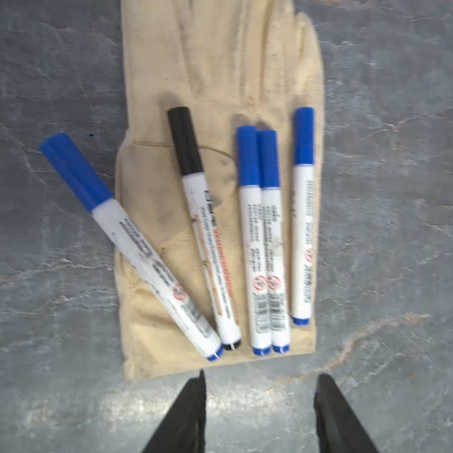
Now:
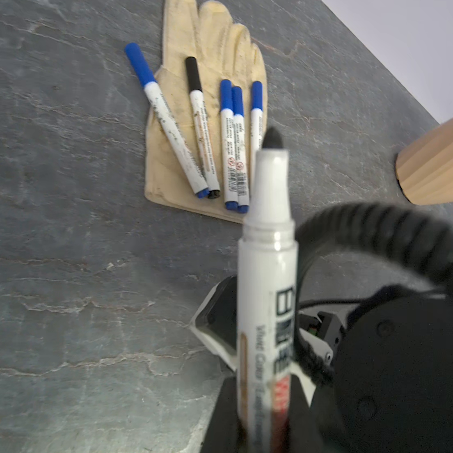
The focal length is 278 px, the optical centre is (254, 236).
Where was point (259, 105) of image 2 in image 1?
[309, 155]
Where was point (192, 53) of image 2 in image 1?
[181, 90]
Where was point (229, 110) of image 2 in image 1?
[253, 187]
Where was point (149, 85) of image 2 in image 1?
[100, 211]
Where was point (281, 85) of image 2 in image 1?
[350, 76]
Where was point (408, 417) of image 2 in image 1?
out of view
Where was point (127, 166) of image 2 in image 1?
[95, 332]
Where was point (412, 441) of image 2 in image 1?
out of view
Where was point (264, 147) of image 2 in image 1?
moved
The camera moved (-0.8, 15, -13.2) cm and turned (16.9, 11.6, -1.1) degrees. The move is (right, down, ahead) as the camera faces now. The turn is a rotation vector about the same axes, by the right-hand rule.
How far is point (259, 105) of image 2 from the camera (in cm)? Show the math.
In image 1: (309, 155)
Lens distortion: small, but non-square pixels can throw off triangulation
Estimated depth ≈ 32.5 cm
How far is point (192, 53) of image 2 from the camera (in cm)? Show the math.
In image 1: (181, 90)
Lens distortion: small, but non-square pixels can throw off triangulation
Estimated depth ≈ 30.0 cm
